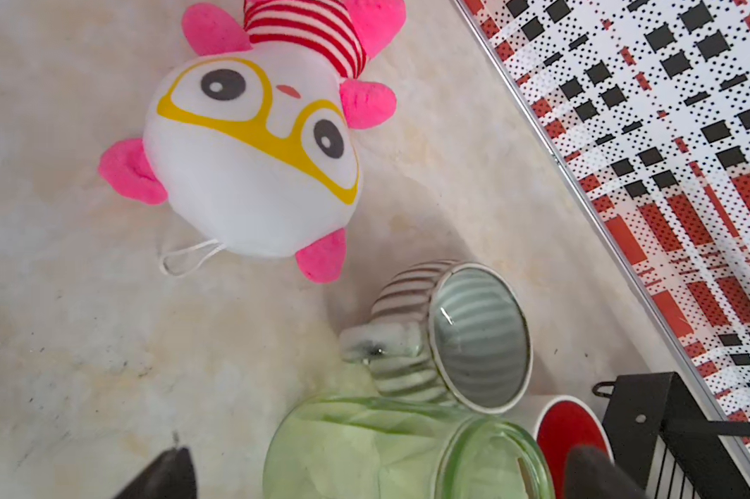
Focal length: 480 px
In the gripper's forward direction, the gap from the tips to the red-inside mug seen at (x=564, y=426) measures 16.2 cm.
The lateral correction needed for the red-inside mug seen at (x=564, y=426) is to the right.
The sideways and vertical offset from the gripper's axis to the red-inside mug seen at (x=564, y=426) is 12.7 cm right and 18.3 cm down.
